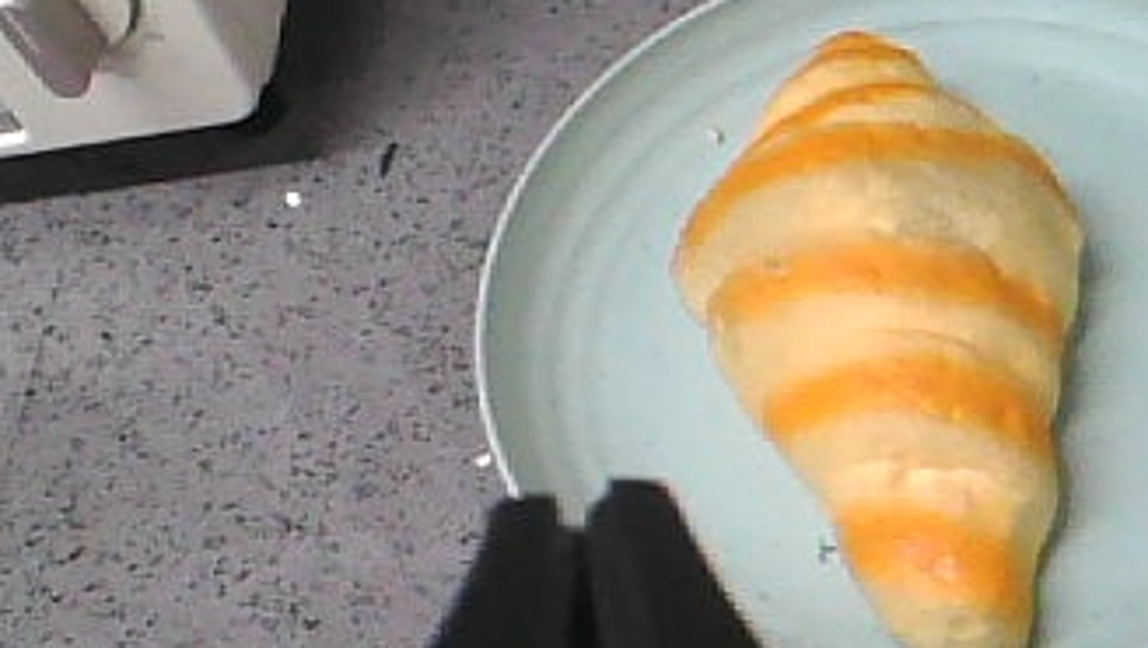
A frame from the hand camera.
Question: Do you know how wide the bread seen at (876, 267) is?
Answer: About 7.4 centimetres

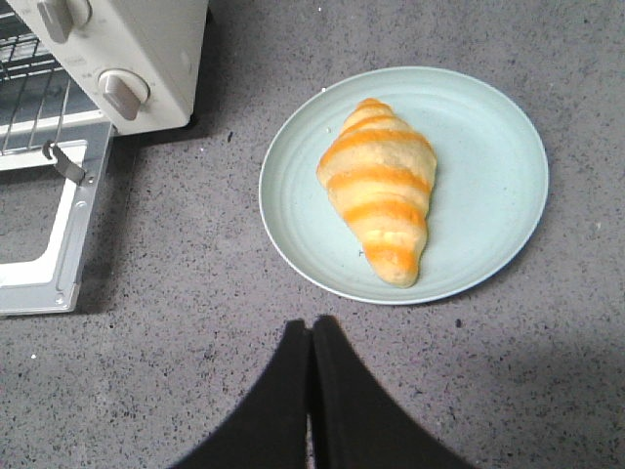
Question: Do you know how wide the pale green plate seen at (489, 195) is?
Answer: About 19.8 centimetres

